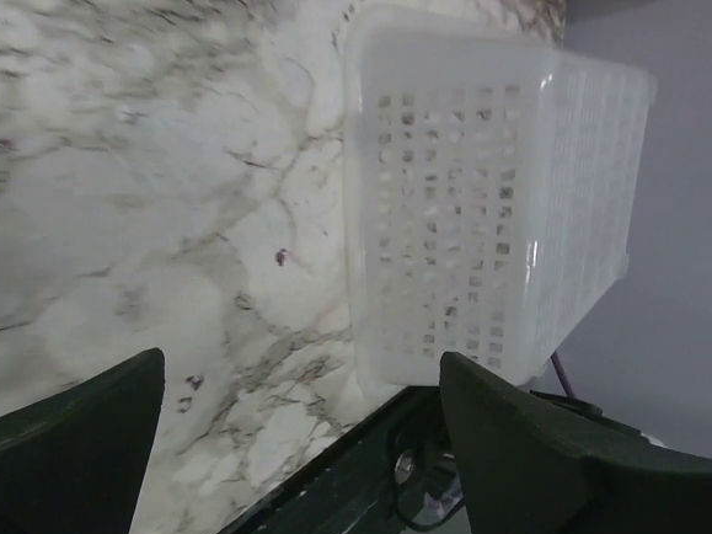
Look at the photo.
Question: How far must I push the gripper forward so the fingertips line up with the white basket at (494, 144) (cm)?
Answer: 14.9 cm.

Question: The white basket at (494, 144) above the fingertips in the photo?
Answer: Yes.

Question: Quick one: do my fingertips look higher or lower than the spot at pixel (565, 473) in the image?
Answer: Higher.

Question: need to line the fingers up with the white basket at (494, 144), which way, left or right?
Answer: Right.

